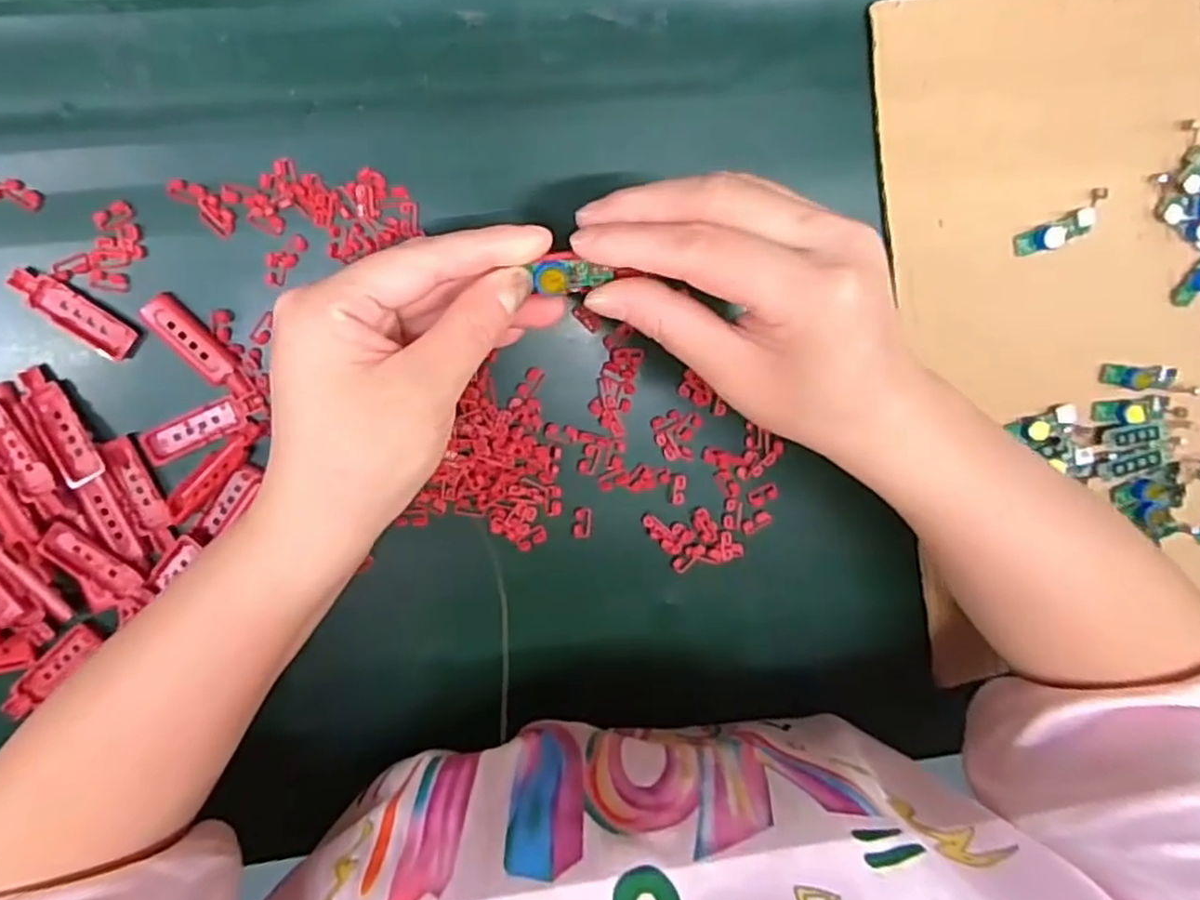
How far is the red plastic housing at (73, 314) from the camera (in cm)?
30.8
